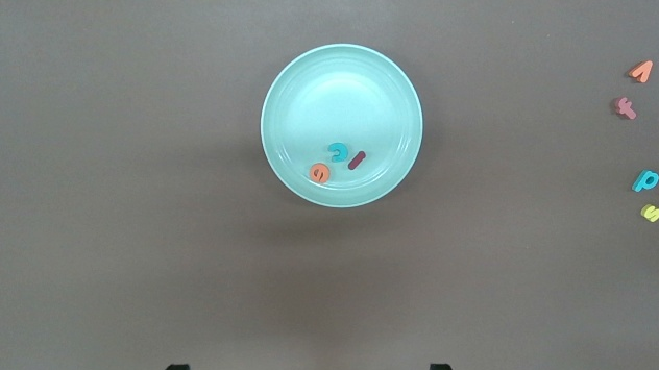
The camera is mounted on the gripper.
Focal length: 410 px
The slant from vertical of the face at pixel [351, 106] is 89°.
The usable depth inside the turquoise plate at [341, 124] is 2 cm.
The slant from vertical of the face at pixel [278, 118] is 64°.
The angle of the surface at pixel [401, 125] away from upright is 63°.
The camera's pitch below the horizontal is 74°.
